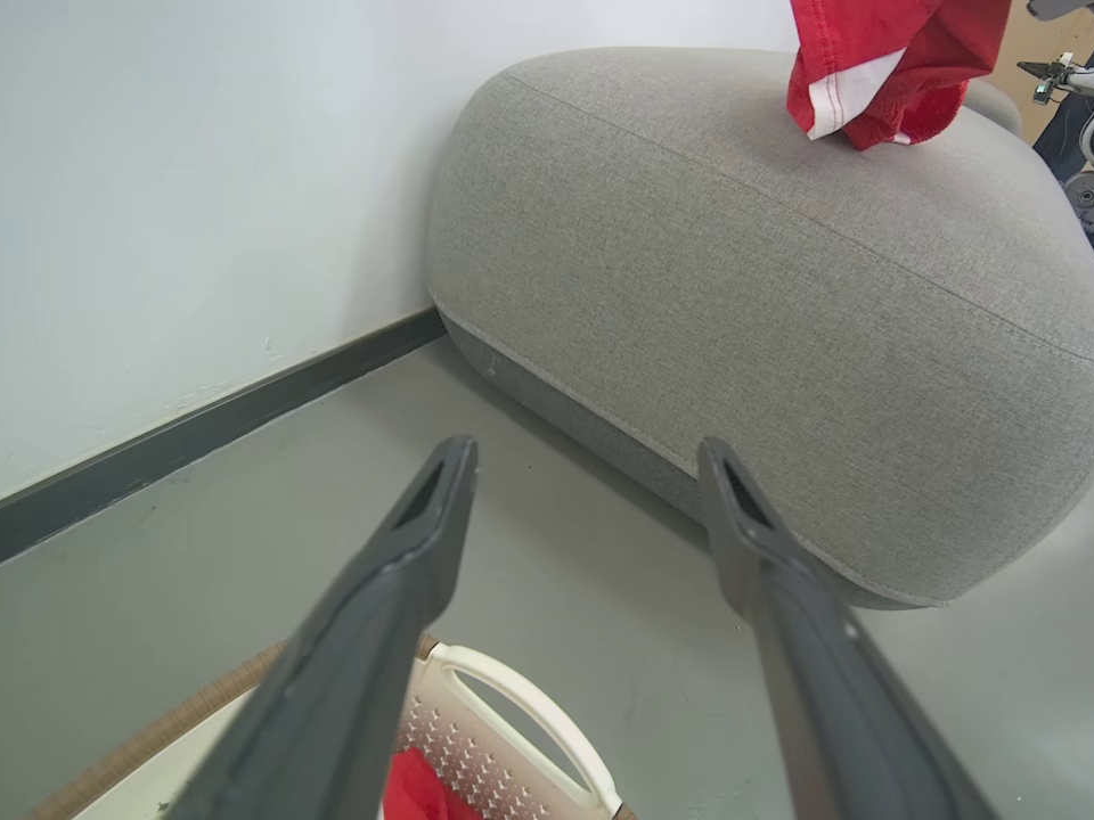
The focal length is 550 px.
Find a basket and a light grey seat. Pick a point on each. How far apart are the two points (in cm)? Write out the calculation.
Basket: at (484, 759), depth ≈ 27.9 cm
Light grey seat: at (824, 303), depth ≈ 34.9 cm
Gap across the image ≈ 32.6 cm
Depth gap = 34.9 − 27.9 = 7.0 cm
Straight-line distance = √(gap across the image² + depth gap²) = √(32.6² + 7.0²) = 33.3 cm
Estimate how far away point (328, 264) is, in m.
0.472
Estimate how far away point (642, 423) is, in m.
0.453
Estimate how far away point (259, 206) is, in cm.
39.0
